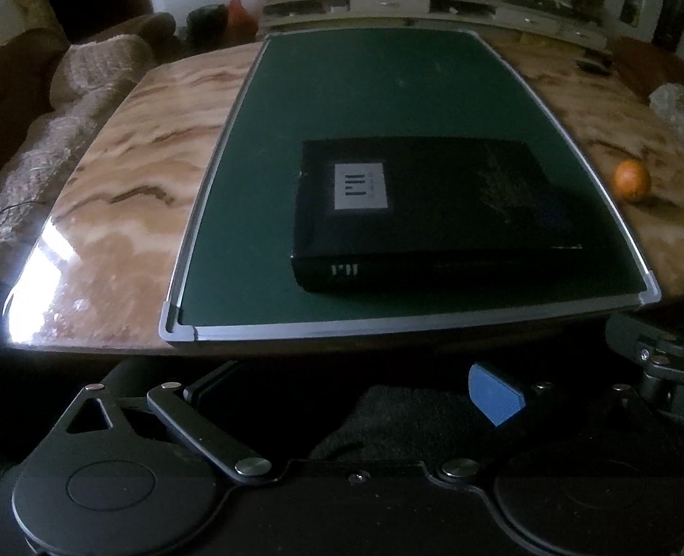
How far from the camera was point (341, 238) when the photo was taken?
0.957ft

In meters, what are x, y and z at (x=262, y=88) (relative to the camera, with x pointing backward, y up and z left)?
(-0.570, 0.349, 0.149)

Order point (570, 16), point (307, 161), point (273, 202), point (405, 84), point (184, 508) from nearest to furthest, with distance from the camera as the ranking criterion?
point (184, 508)
point (307, 161)
point (273, 202)
point (405, 84)
point (570, 16)

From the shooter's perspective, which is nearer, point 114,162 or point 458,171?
point 458,171

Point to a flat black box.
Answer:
(428, 213)

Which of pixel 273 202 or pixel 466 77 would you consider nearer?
pixel 273 202

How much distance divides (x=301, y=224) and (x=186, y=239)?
6.51 inches

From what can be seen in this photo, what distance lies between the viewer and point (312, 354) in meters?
0.31

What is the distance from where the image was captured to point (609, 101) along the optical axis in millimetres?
579

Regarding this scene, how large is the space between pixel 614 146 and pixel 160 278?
763 mm

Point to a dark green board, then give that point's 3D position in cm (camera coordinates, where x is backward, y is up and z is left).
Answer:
(372,96), at (-52.5, 30.0, -4.8)

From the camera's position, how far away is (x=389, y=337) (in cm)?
30.3

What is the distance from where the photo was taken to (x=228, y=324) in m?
0.32

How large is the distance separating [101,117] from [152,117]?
0.55 meters

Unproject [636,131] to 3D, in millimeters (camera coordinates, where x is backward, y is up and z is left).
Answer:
(-514, 327, -641)

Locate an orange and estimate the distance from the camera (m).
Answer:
(632, 179), 0.363 m

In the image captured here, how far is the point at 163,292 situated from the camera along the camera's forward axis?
354mm

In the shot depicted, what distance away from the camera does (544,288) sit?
1.047ft

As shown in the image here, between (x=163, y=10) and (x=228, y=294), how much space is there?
2393 millimetres

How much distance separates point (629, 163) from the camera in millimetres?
367
